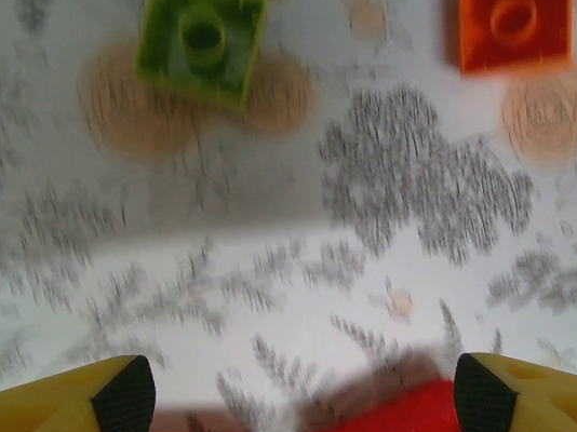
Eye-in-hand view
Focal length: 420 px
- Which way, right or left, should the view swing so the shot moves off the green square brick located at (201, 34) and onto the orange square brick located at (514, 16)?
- Right
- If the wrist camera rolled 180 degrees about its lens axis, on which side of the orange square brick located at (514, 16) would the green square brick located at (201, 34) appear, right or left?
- Right
